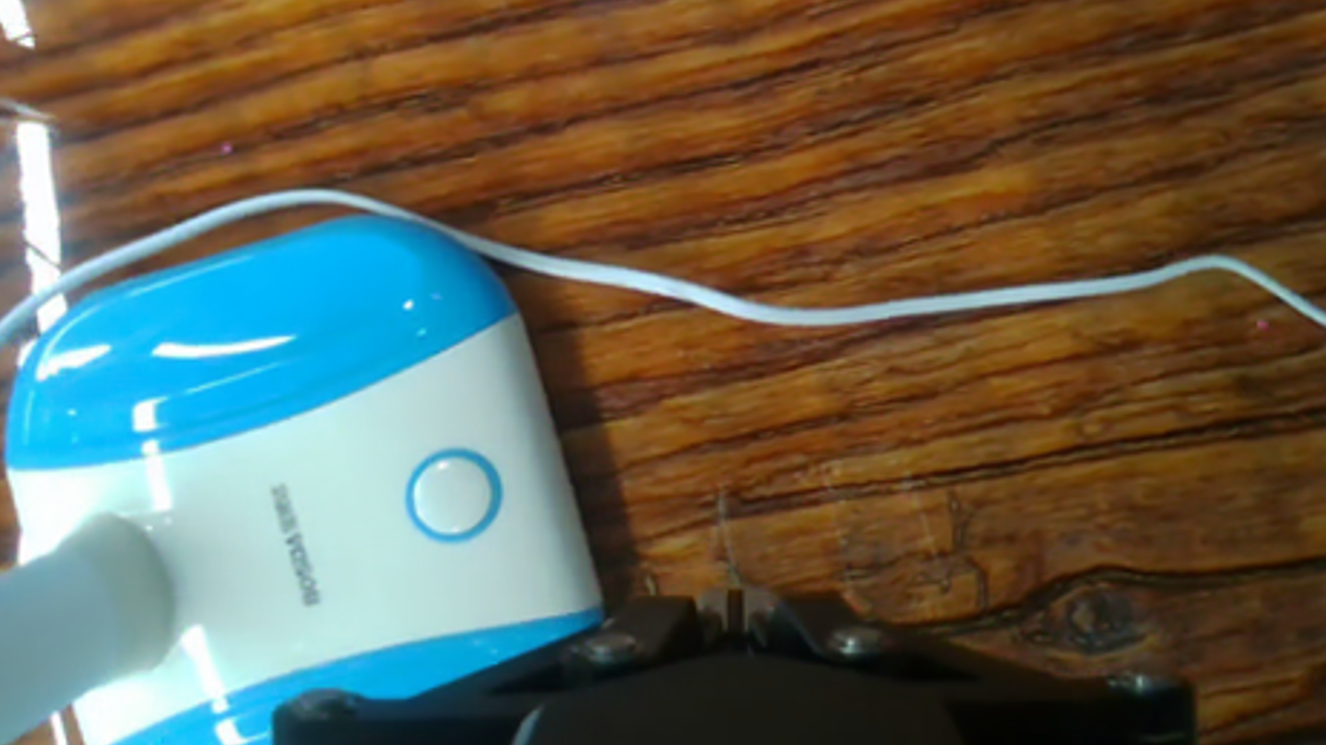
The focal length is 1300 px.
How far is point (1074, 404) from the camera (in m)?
0.390
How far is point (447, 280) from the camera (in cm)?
37.3
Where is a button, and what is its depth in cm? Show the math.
Location: (453, 490)
Endpoints: (409, 494), (499, 494)
Span in the image = 499 - 409 = 90 px
Real span ≈ 2.4 cm
Distance = focal length · real span / span in the image = 1300 · 2.4 / 90 = 34.7 cm
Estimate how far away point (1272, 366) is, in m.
0.388
